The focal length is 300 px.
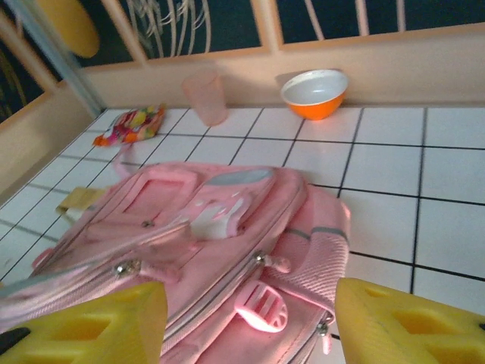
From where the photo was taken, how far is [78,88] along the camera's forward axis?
867 mm

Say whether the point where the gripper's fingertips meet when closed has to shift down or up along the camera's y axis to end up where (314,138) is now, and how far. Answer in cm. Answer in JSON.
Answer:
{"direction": "up", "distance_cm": 11.6}

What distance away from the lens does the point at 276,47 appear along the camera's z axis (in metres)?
0.567

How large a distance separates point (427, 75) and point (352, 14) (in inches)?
6.29

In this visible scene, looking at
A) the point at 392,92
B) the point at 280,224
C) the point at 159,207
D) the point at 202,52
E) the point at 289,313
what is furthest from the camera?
the point at 202,52

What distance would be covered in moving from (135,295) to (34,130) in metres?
0.897

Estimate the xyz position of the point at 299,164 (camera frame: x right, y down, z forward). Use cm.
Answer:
(9.4, -3.4, 49.0)

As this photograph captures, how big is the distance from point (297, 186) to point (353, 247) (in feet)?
0.332

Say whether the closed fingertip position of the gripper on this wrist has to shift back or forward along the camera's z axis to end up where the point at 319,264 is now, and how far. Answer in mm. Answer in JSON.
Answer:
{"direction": "forward", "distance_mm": 197}

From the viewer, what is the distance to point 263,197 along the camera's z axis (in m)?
0.370

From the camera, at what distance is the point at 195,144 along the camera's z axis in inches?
24.34

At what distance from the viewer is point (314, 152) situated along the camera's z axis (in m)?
0.500

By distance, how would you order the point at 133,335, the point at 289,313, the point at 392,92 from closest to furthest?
the point at 133,335, the point at 289,313, the point at 392,92

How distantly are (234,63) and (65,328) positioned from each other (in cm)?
63.3

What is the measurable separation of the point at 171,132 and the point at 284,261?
0.473 metres

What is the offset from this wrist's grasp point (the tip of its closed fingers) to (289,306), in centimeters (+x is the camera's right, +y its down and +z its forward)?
(4.1, 7.5, 17.8)

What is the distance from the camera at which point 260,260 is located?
0.951 ft

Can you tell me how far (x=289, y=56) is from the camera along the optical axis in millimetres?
570

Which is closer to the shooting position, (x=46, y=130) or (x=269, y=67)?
(x=269, y=67)

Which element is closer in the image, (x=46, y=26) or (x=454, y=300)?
(x=454, y=300)

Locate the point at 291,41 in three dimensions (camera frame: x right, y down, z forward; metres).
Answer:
(0.091, -0.264, 0.551)

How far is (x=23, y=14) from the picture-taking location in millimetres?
728

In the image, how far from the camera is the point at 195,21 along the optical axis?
1.955ft

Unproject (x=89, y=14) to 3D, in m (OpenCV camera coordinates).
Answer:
(-0.356, -0.399, 0.691)

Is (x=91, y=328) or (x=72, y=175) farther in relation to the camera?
(x=72, y=175)

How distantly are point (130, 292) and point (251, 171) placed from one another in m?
0.336

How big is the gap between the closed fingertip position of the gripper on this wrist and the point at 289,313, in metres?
0.194
